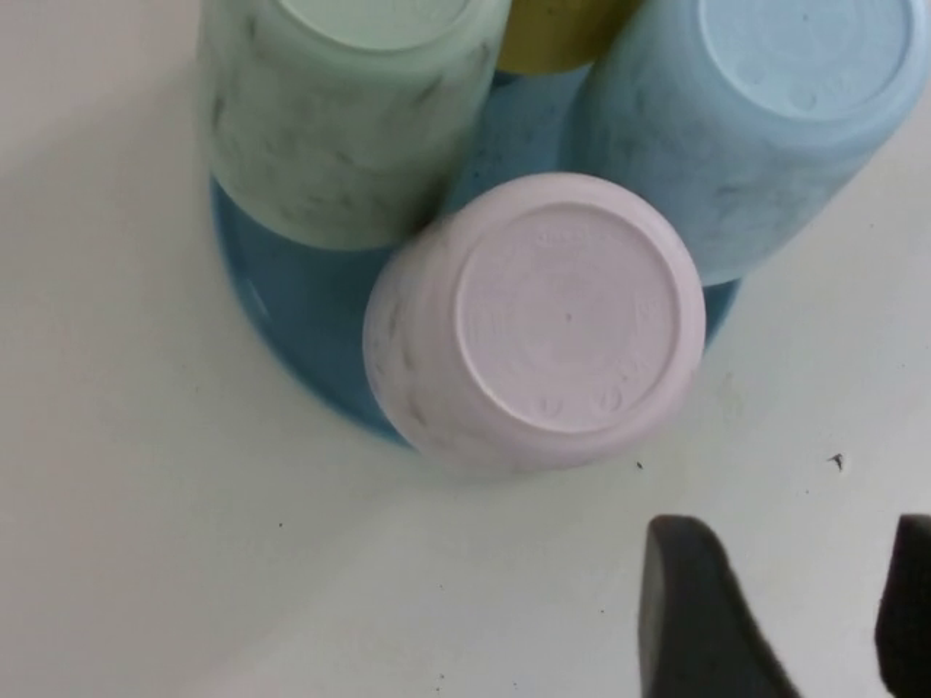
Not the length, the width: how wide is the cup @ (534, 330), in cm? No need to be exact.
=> 8 centimetres
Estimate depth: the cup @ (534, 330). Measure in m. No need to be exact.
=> 0.19 metres
